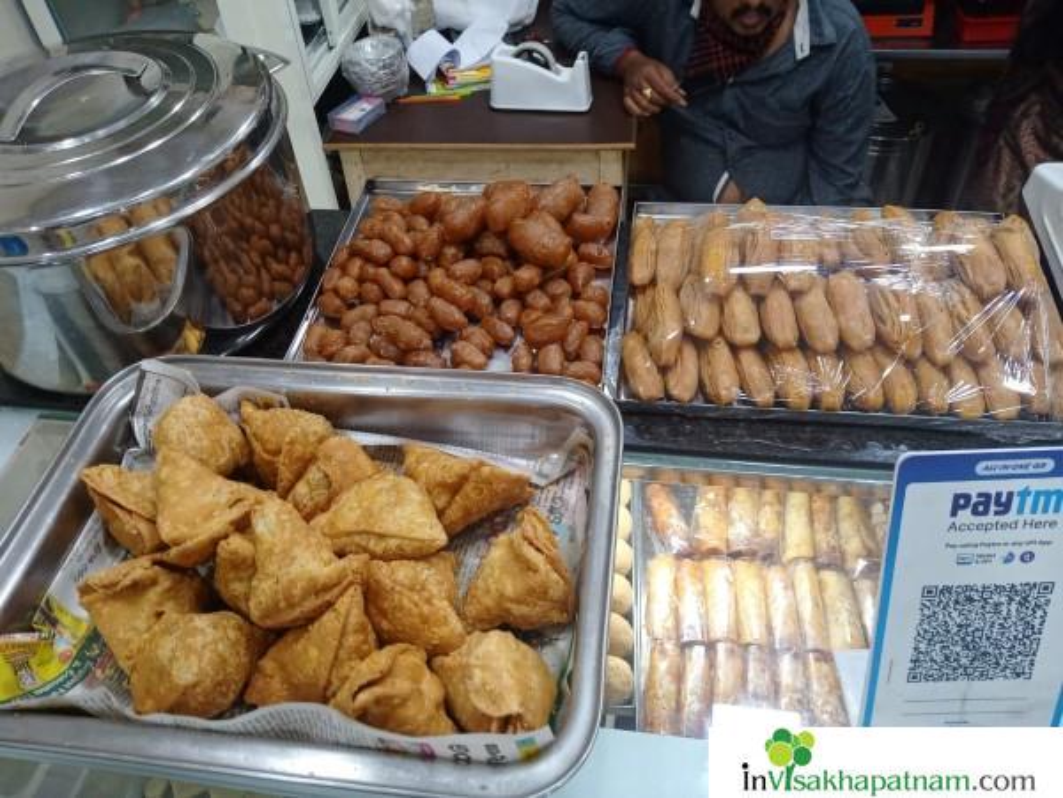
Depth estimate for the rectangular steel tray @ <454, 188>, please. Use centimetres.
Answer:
130.1
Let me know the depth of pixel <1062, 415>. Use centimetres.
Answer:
96.5
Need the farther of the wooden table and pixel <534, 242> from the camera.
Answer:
wooden table
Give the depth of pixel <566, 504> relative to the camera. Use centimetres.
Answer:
86.5
